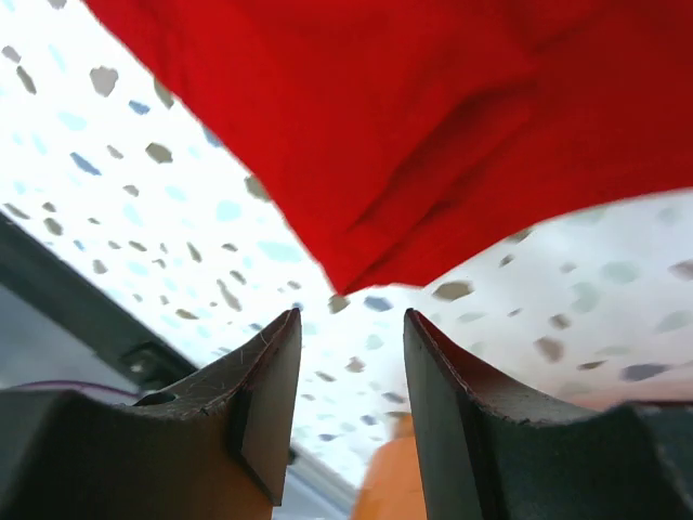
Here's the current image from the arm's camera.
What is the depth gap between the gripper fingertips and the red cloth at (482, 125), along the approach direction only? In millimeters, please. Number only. 49
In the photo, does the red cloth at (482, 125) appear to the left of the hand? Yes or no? No.
